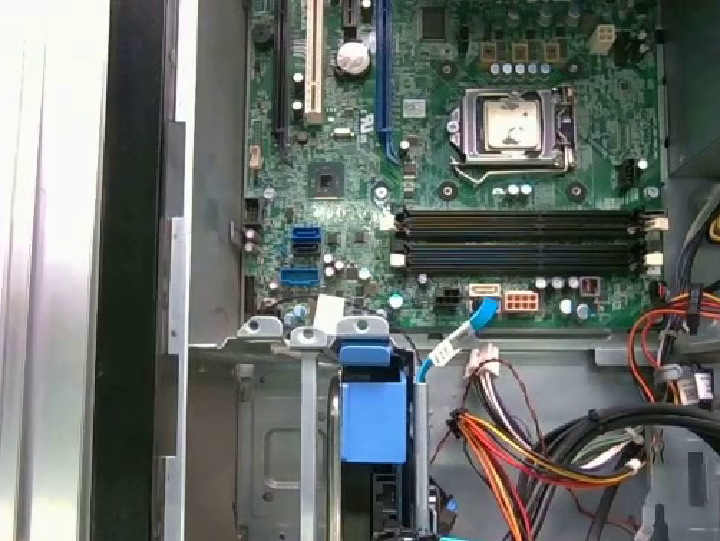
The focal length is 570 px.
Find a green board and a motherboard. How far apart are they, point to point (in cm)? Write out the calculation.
Green board: at (617, 92), depth ≈ 33.7 cm
Motherboard: at (453, 147), depth ≈ 33.8 cm
Gap in the image plane ≈ 10.4 cm
Depth gap = 33.8 − 33.7 = 0.1 cm
Straight-line distance = √(gap in the image plane² + depth gap²) = √(10.4² + 0.1²) = 10.4 cm
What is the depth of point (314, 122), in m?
0.339
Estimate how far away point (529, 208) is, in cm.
33.3
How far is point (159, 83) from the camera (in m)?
0.183
